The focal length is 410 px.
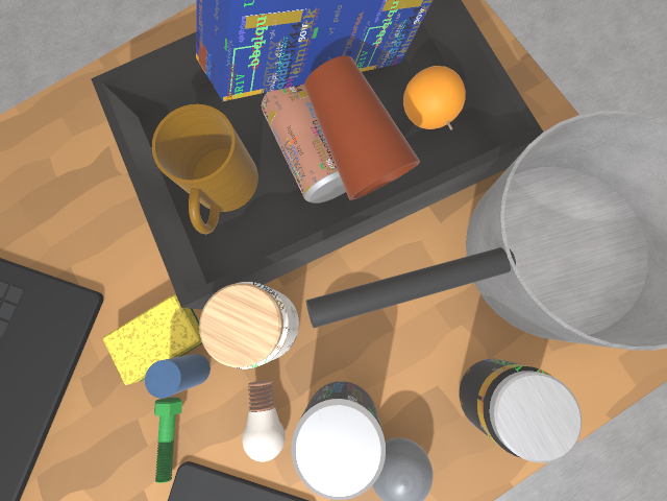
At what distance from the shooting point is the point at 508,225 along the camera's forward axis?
0.446 meters

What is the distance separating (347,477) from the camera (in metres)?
0.310

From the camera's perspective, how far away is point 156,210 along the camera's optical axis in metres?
0.401

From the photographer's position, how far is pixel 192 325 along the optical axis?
0.419 meters

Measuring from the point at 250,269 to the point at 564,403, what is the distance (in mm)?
284

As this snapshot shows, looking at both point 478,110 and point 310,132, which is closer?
point 310,132

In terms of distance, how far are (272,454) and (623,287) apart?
398 millimetres

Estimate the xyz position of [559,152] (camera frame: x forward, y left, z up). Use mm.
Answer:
(421, -234, 101)

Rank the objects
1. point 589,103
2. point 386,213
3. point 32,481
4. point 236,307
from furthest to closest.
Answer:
point 589,103, point 32,481, point 386,213, point 236,307

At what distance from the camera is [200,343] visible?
43.7 centimetres

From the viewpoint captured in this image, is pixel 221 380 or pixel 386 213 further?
pixel 221 380

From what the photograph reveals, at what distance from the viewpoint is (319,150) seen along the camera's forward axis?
1.318 ft

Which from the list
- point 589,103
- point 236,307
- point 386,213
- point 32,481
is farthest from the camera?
point 589,103

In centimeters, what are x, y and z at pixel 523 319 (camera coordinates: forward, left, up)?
(38.1, -17.9, -6.5)

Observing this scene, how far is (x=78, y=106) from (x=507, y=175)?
50.0cm

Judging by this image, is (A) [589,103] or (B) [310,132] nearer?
(B) [310,132]

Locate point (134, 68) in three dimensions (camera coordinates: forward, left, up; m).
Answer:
(0.421, 0.206, 0.189)

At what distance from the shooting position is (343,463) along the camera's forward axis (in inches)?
12.26

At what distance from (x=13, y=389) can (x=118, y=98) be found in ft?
1.086

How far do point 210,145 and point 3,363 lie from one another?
0.322 meters

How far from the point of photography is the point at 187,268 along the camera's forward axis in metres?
0.408

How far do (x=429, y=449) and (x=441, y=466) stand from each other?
0.062 feet

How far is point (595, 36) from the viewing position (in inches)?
48.46
